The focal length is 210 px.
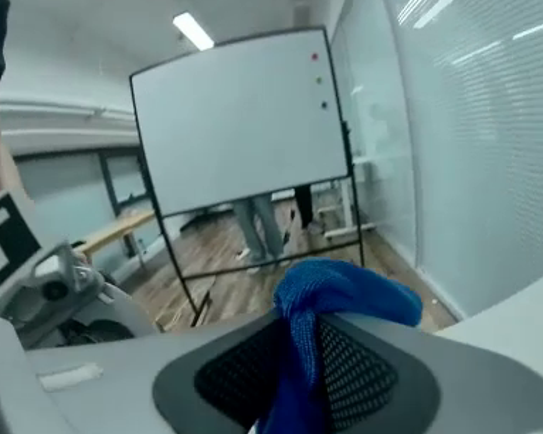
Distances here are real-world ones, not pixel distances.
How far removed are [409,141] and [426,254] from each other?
0.782m

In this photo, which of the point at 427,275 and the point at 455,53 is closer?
the point at 455,53

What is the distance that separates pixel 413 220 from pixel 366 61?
1.343m

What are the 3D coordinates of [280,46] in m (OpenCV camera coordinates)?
(0.017, -0.931, 0.976)

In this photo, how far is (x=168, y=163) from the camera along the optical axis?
122.4cm

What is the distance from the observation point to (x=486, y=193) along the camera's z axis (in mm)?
599

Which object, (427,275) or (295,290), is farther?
(427,275)

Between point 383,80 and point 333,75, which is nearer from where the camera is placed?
point 333,75

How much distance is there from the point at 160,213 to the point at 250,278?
0.989 meters

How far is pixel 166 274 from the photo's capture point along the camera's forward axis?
94.67 inches

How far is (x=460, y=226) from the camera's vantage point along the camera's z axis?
82.1 cm

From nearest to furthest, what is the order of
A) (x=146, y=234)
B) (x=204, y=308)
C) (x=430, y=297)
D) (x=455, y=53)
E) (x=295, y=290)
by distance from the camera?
(x=295, y=290), (x=455, y=53), (x=430, y=297), (x=204, y=308), (x=146, y=234)

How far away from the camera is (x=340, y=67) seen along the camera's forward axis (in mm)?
2017

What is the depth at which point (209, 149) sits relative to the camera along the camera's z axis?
1.191 metres

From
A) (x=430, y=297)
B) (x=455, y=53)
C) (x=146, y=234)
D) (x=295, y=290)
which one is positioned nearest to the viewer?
(x=295, y=290)

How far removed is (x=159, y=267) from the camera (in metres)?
2.654

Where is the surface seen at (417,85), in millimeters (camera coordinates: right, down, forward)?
(767, -712, 866)

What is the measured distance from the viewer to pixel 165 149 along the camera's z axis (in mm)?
1197

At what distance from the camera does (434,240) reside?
1088mm

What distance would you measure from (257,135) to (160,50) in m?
3.090

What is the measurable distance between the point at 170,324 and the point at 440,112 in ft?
7.300

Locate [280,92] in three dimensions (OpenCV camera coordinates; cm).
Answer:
(3.1, -67.8, 106.8)

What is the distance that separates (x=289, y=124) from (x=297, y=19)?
3.212 m
